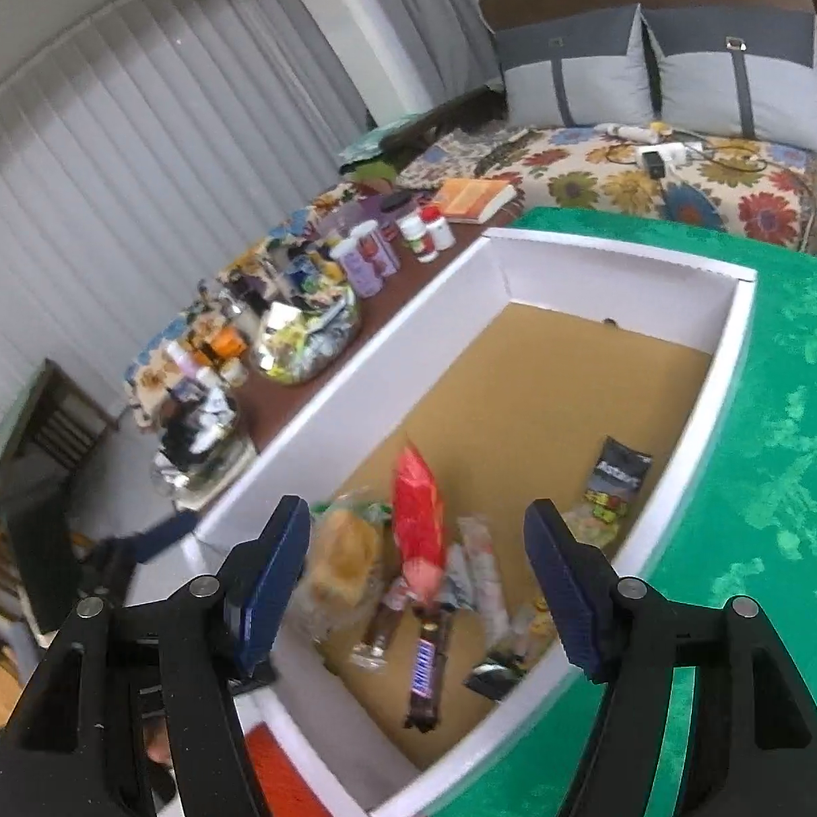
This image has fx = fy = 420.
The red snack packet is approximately 1.5 inches in width.
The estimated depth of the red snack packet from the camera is 12.1 inches.
